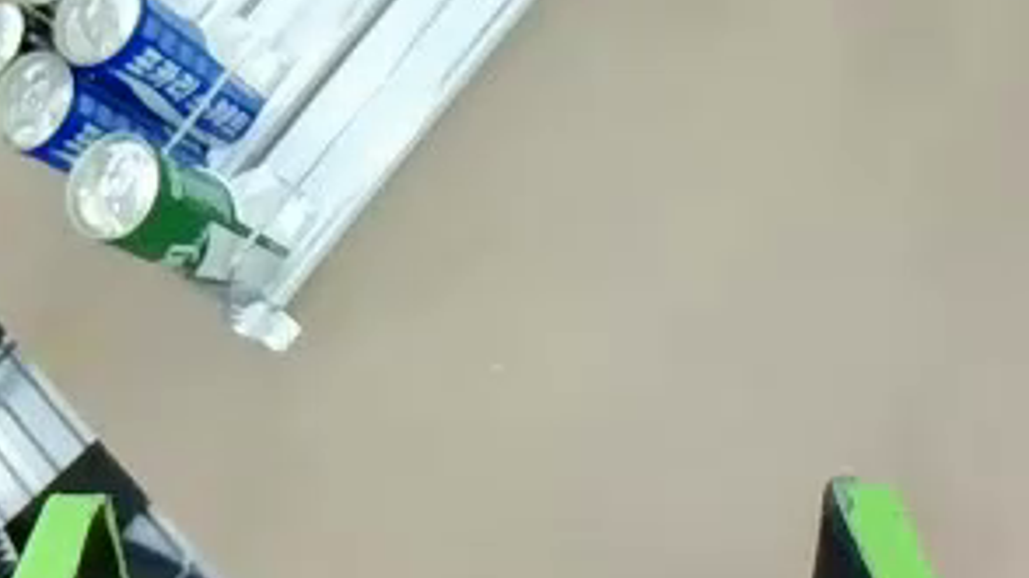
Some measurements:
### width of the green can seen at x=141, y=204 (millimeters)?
46 mm

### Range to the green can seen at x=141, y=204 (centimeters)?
56.6 cm

